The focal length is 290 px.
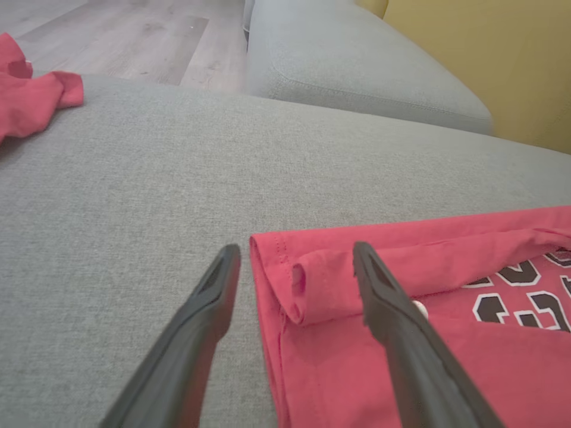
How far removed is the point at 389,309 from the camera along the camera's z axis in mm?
74

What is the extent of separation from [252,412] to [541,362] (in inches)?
6.71

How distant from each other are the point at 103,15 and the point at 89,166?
2.020m

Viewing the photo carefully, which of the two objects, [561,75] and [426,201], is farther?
[561,75]

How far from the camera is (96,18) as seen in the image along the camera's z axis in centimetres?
161.3

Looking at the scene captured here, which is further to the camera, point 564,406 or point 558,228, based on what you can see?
point 558,228

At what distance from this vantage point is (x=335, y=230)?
0.631 feet

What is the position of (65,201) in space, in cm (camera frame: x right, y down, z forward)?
(-14.2, -0.8, 18.9)

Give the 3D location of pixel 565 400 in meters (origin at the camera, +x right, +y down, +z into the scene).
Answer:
(0.156, 0.103, 0.143)

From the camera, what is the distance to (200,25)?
1.880m

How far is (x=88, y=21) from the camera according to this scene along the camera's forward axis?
1.555 metres

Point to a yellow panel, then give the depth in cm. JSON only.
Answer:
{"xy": [538, 72], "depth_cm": 61.4}

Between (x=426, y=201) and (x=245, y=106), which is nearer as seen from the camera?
(x=426, y=201)

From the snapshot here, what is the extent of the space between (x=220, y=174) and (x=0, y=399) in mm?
175

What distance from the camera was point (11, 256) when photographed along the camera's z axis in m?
0.157

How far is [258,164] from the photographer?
251 millimetres

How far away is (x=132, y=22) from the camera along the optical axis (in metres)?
1.673

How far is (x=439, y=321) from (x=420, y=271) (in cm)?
3.1
